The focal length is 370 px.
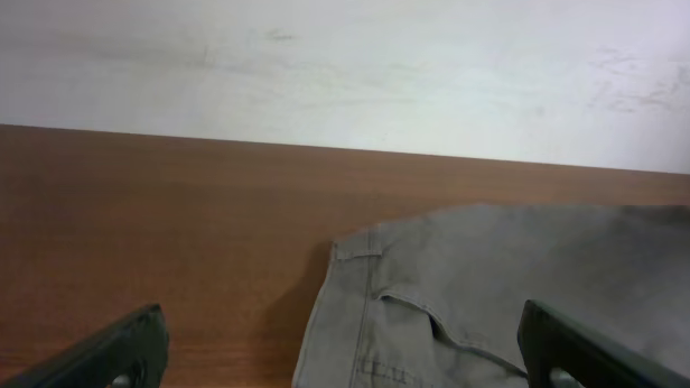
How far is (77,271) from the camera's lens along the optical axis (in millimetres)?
327

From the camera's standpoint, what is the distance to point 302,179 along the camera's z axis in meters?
0.52

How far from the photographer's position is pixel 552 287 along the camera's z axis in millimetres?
383

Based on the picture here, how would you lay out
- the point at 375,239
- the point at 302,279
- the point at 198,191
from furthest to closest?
the point at 198,191
the point at 375,239
the point at 302,279

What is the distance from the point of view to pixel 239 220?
1.384 feet

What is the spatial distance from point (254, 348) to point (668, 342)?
374mm

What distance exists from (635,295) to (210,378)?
0.43 meters

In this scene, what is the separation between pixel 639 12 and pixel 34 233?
858 mm

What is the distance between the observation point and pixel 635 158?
69.1 centimetres

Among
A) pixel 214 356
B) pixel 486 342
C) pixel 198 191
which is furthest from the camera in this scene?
pixel 198 191

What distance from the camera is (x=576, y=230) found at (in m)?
0.48

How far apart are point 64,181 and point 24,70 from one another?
0.724 ft

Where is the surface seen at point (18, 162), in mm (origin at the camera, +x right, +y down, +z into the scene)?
(-429, -42, 475)

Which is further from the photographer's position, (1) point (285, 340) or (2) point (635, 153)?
(2) point (635, 153)

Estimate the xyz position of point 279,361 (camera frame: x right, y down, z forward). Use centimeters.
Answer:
(-5.0, 12.7, 27.6)

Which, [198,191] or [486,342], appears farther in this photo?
[198,191]

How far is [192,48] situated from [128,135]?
0.18m

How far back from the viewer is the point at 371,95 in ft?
1.93

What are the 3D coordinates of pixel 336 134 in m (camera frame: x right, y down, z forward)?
(-0.014, -0.102, 0.617)

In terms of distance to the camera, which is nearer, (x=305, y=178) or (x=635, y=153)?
(x=305, y=178)

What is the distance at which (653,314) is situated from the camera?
36.1 centimetres

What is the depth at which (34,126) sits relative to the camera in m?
0.57

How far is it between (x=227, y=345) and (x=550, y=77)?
62.0 cm
